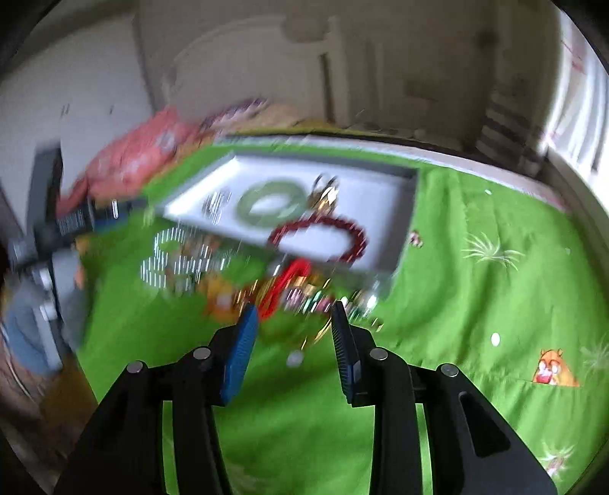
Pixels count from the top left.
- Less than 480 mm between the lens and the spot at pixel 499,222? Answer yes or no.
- yes
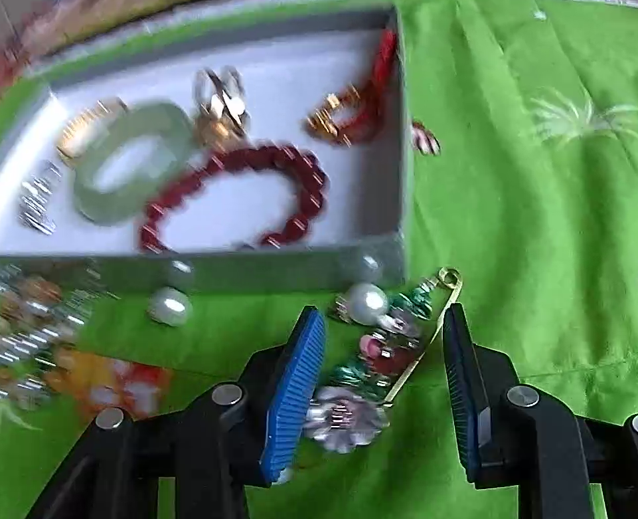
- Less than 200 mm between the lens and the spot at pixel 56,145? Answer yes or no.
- no
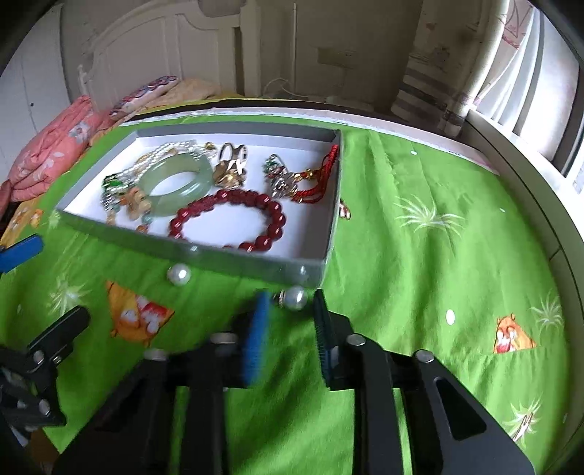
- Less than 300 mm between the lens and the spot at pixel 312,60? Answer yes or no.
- no
